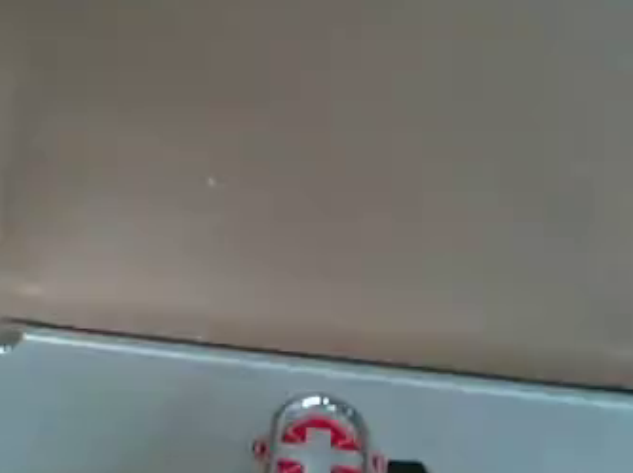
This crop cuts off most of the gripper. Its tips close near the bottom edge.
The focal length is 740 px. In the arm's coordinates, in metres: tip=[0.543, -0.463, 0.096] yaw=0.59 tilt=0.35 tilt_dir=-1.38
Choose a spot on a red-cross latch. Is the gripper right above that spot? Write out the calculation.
Red-cross latch: at (316, 454)
Where the gripper would land: (232, 256)
Error right in the picture ≈ 0.031 m
Error up in the picture ≈ -0.031 m
Picture right, in the arm's axes = (cos(yaw), sin(yaw)) = (cos(0.59), sin(0.59)) = (0.831, 0.556)
Picture up, in the arm's axes = (-sin(yaw), cos(yaw)) = (-0.556, 0.831)
Move = error right * picture right + error up * picture up = 0.031 * (0.831, 0.556) + (-0.031) * (-0.556, 0.831) = (0.043, -0.009) m
Target = tip + move = (0.543, -0.463) + (0.043, -0.009) = (0.586, -0.472) m
Length of the move = sqrt(0.043^2 + (-0.009)^2) = 0.044 m
Lined up (within 0.02 m)? 0.044 >= 0.02, so no
